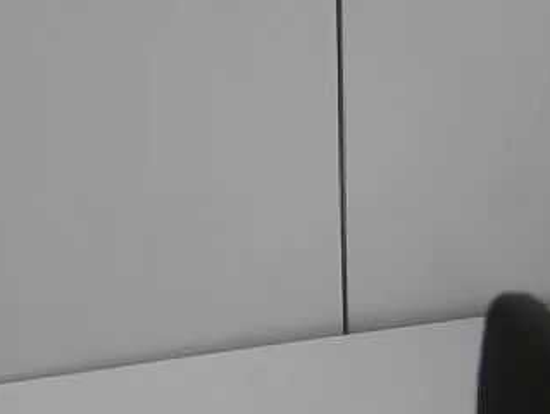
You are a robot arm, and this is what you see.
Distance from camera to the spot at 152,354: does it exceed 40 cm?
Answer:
Yep.
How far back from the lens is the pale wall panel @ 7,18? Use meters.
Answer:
Close to 0.411 m.
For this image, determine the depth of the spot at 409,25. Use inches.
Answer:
It's roughly 18.2 in from the lens.
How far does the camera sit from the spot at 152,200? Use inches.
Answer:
It's 19.5 in away.
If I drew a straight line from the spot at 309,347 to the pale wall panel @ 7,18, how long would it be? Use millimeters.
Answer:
That's roughly 267 mm.
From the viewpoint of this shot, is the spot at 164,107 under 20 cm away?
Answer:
Nope.
